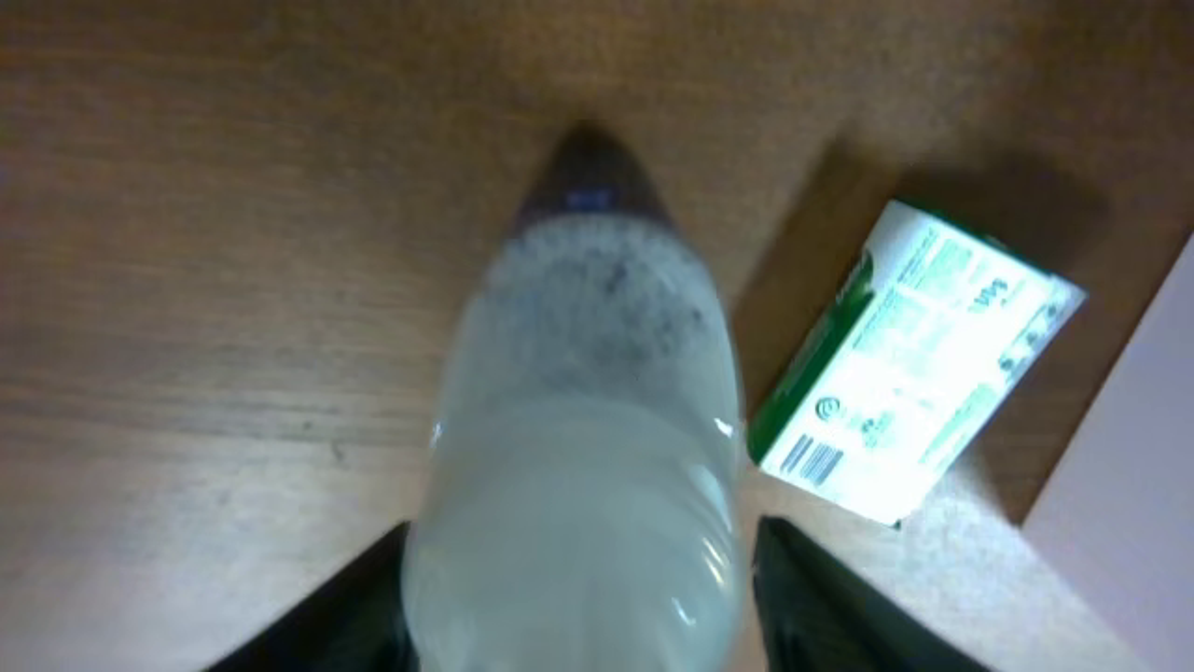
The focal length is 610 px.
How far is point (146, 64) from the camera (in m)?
0.163
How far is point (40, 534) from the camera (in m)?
0.225
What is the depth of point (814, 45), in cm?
16.1
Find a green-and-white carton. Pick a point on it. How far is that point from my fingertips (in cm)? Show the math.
Where the fingertips would meet: at (594, 552), depth ≈ 9.5 cm
Green-and-white carton: at (935, 329), depth ≈ 16.4 cm
Ahead = object depth - fingertip depth = 16.4 - 9.5 = 6.9 cm
Right of the fingertips ≈ 9.2 cm
Down from the fingertips ≈ -3.6 cm
Total distance = sqrt(ahead^2 + right^2 + down^2) = sqrt(6.9^2 + 9.2^2 + (-3.6)^2) = 12.1 cm
